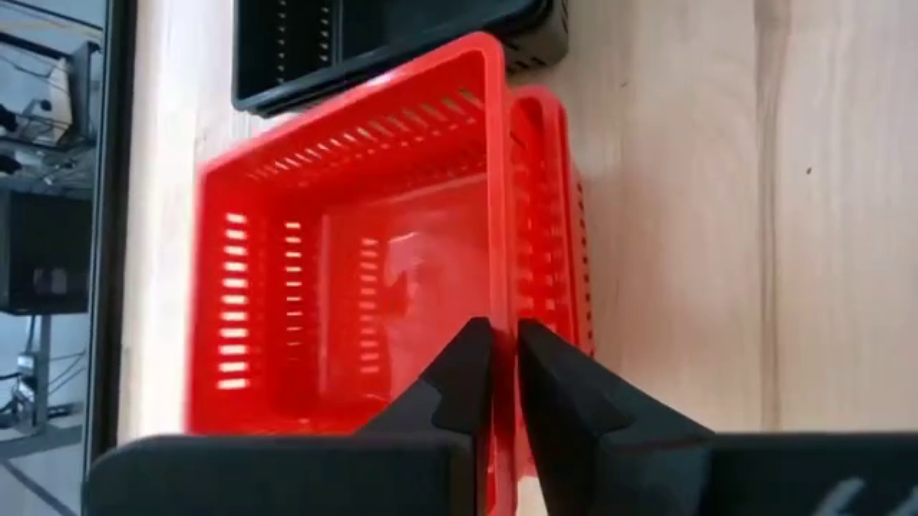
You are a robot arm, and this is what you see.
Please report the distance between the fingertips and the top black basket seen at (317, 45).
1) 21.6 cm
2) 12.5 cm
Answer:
1)
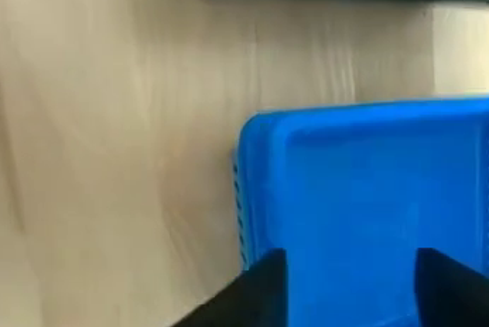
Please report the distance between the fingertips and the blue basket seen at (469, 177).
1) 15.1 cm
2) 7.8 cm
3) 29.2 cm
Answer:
1)
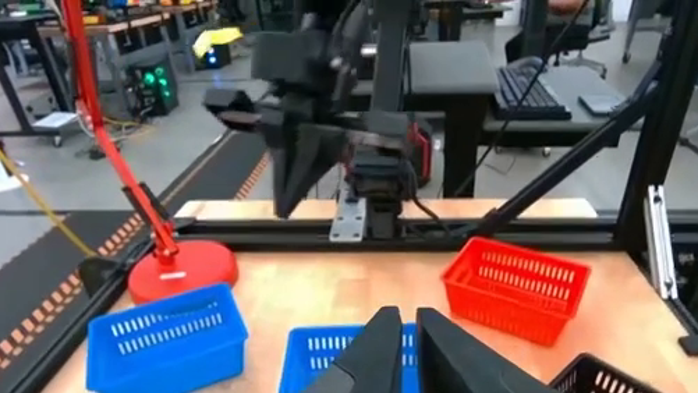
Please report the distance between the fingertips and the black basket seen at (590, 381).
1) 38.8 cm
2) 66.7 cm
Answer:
1)
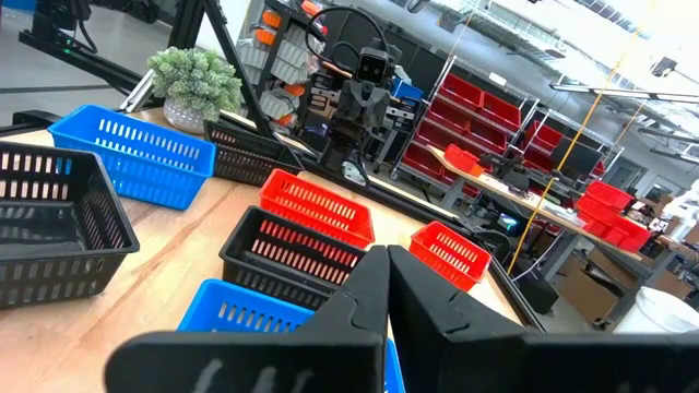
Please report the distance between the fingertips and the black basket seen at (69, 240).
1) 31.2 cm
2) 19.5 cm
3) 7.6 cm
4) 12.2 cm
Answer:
1)
